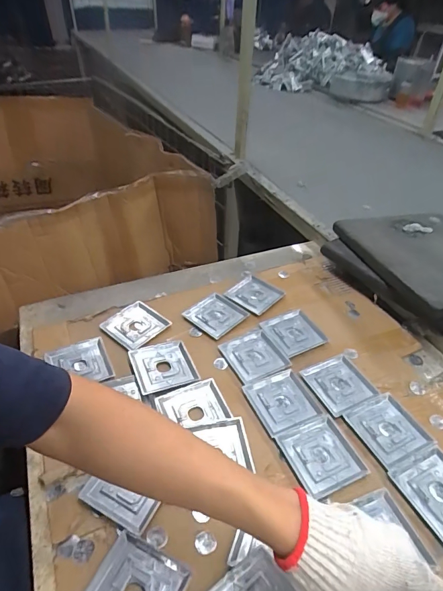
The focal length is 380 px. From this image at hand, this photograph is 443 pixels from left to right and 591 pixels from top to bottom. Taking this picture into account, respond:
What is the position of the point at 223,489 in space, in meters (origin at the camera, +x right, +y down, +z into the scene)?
(0.002, 0.164, 0.319)

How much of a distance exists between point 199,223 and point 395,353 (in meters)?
0.51

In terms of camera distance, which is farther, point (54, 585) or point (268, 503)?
point (54, 585)

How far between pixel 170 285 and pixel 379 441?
1.511 ft

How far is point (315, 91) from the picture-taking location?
6.084 ft

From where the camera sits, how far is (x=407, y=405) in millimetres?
559

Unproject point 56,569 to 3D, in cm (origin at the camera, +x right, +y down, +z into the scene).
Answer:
(-17.2, 28.5, 39.3)

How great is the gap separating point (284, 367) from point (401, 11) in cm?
249.3

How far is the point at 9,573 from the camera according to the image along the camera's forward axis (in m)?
0.43

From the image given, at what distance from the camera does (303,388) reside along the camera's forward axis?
57.1cm

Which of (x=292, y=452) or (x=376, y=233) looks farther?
(x=376, y=233)

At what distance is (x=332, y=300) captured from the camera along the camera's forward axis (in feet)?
2.42

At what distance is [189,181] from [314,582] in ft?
2.35

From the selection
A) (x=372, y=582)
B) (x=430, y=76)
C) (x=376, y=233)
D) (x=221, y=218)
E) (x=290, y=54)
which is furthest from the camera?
(x=290, y=54)

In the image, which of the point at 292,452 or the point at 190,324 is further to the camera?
the point at 190,324

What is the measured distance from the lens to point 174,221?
91.4 centimetres

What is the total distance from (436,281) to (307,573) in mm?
529

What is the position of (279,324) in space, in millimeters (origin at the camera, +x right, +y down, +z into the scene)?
(104, 52, 674)

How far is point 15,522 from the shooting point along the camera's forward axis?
47.8 centimetres

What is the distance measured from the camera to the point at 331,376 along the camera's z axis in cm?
58.9

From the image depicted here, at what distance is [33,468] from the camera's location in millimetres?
456

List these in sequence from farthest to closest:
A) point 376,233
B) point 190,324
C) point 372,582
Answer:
1. point 376,233
2. point 190,324
3. point 372,582

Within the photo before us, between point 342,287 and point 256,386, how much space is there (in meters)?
0.32
